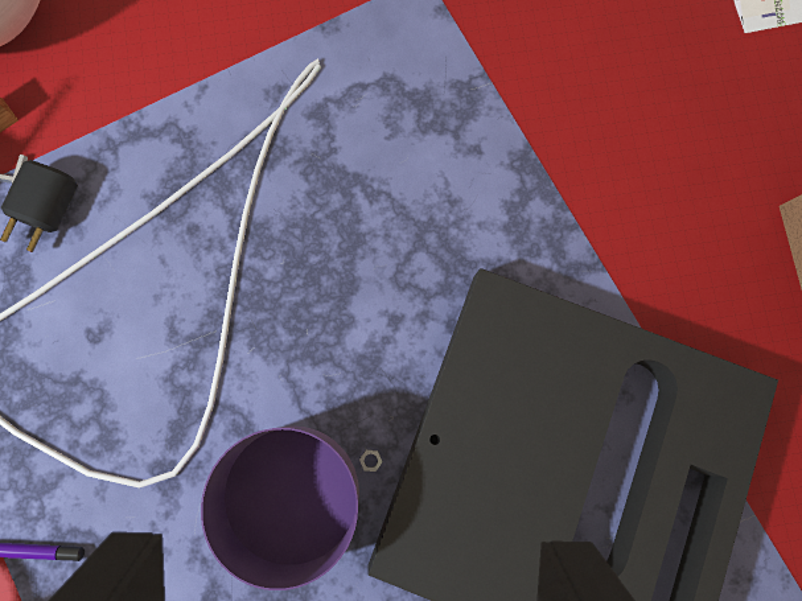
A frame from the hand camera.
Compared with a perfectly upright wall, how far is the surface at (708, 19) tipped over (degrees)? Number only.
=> 90
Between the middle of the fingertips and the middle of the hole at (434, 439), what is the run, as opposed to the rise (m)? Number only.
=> 0.048
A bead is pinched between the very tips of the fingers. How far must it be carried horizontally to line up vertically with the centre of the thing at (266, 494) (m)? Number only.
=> 0.048
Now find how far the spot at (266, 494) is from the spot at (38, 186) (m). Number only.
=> 0.247
